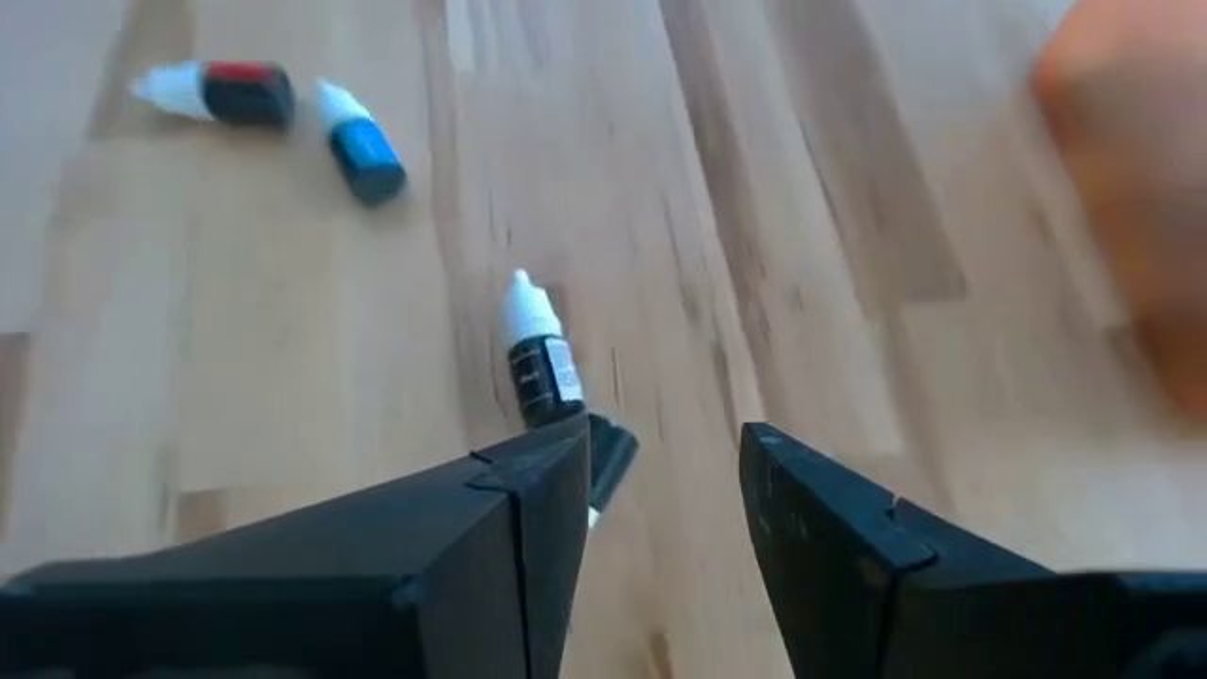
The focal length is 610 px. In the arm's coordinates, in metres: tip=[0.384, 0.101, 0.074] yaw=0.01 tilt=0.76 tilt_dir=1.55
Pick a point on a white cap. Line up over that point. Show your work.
White cap: pixel (530, 319)
Going straight down, the gripper lands at: (643, 510)
Gap right in the image ~ -0.034 m
Gap up in the image ~ 0.052 m
Image right, in the arm's axes = (cos(yaw), sin(yaw)) = (cos(0.01), sin(0.01)) = (1.000, 0.010)
Image up, in the arm's axes = (-sin(yaw), cos(yaw)) = (-0.010, 1.000)
Move = gap right * image right + gap up * image up = -0.034 * (1.000, 0.010) + 0.052 * (-0.010, 1.000) = (-0.035, 0.052) m
Goal = tip + move = (0.384, 0.101) + (-0.035, 0.052) = (0.349, 0.153) m
Length of the move = sqrt((-0.035)**2 + 0.052**2) = 0.063 m
Lined up to begin with (within 0.02 m)? 0.063 >= 0.02, so no
